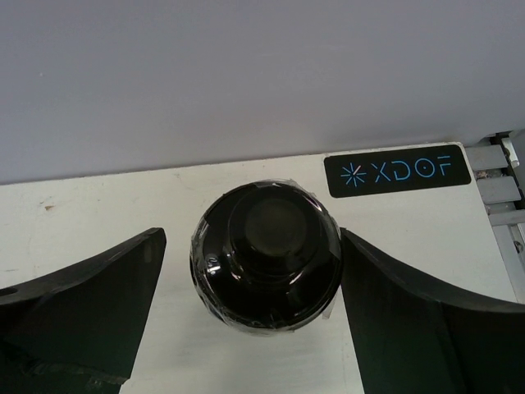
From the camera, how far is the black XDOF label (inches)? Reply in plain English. It's roughly 9.8 inches from the lens.
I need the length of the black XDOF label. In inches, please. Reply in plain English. around 4.4 inches
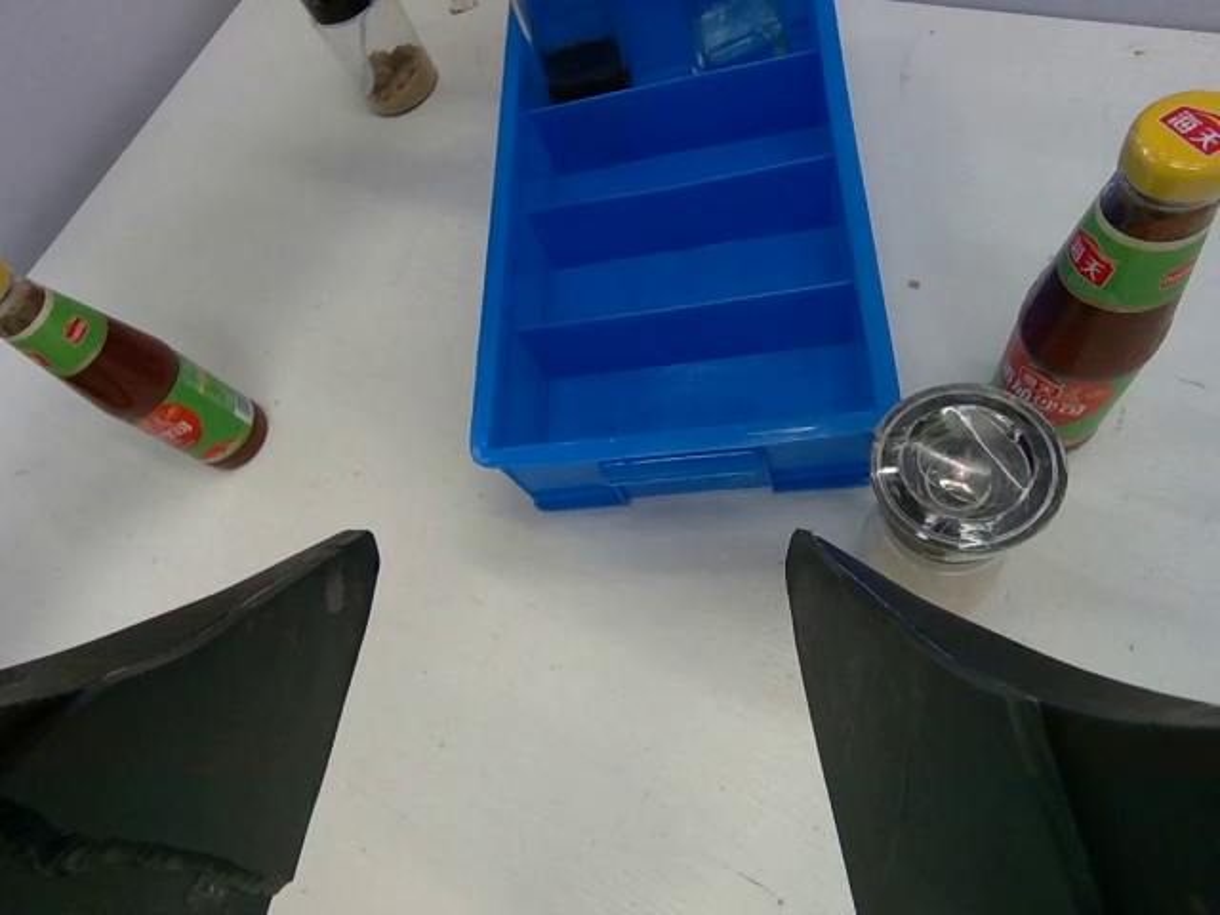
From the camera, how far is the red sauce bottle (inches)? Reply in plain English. It's roughly 10.1 inches from the lens.
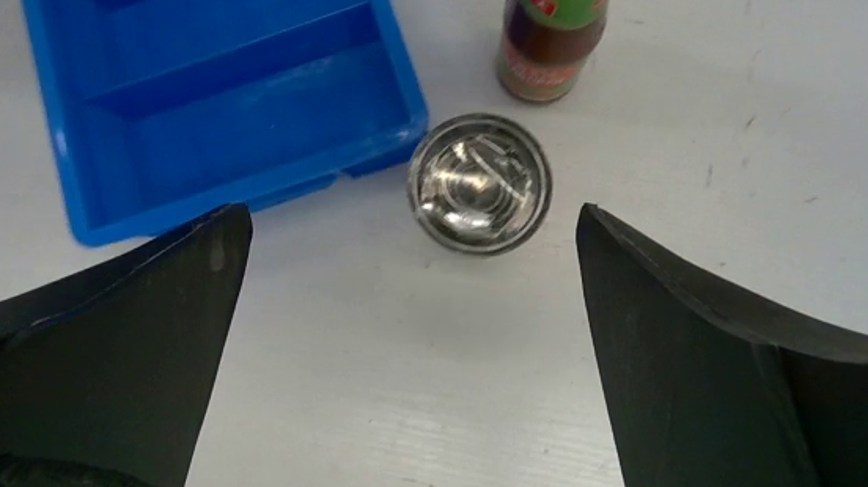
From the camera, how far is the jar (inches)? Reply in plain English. It's roughly 10.5 inches from the lens.
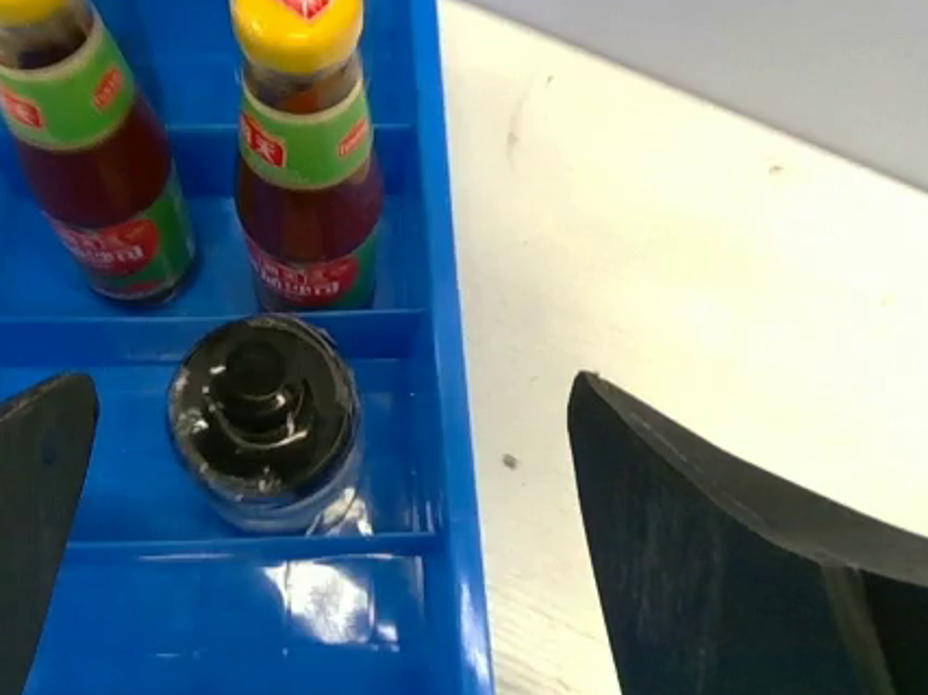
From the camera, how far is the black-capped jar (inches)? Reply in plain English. It's roughly 9.4 inches from the lens.
